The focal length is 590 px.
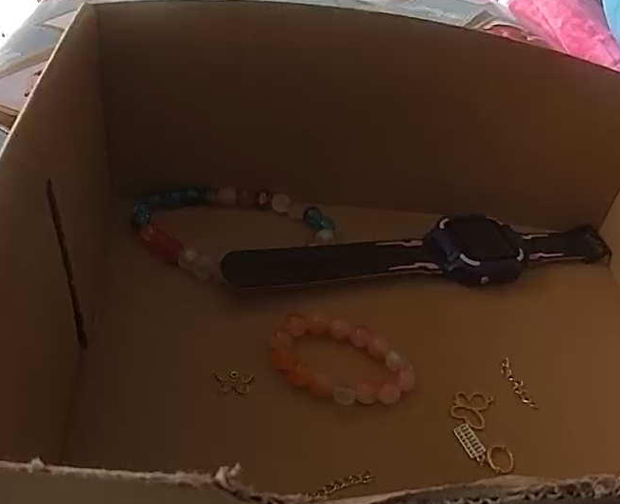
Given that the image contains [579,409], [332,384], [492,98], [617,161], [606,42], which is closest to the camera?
[332,384]

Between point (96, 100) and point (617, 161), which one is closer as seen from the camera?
point (96, 100)

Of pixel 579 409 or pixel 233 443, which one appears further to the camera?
pixel 579 409

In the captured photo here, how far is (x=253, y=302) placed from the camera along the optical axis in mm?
263

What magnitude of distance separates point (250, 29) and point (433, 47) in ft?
0.278

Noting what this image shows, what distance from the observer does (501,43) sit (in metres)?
0.265

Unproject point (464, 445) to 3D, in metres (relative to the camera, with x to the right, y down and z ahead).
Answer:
(0.065, 0.076, 0.226)

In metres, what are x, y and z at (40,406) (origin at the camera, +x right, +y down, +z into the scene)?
(-0.085, 0.047, 0.166)

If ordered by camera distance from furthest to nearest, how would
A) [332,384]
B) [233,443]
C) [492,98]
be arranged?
[492,98] > [332,384] > [233,443]

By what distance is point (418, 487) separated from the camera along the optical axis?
0.688ft

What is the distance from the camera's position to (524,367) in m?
0.263

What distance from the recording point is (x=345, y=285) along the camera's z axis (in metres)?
0.280

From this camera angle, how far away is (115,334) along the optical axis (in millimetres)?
239

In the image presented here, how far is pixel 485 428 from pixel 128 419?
0.486 ft

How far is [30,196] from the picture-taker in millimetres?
158

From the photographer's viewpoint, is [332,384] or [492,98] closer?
[332,384]

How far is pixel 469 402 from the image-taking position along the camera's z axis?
242 mm

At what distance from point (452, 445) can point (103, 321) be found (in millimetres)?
158

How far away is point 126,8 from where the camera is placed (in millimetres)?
239

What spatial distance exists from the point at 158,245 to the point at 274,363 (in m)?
0.085

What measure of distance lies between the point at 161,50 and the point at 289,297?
0.425ft

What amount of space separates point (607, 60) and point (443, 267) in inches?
18.59

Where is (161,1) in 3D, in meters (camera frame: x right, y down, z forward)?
(-0.060, -0.115, 0.240)
